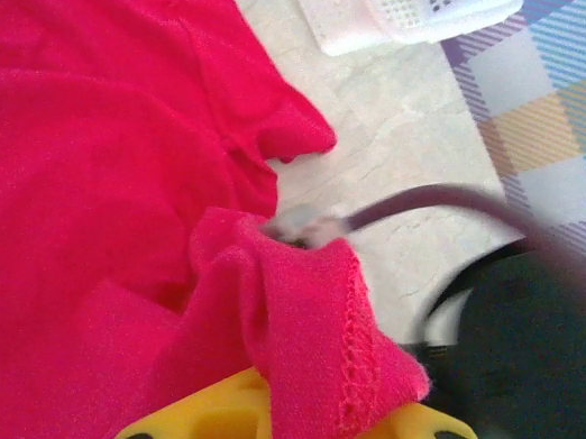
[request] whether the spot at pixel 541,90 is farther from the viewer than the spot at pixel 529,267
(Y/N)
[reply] Y.
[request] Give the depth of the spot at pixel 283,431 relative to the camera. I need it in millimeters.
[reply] 63 mm.
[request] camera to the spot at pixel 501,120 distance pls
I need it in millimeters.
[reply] 616 mm.
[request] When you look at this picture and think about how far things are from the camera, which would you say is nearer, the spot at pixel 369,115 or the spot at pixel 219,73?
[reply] The spot at pixel 219,73.
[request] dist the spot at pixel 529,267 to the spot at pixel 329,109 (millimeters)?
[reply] 337 mm.
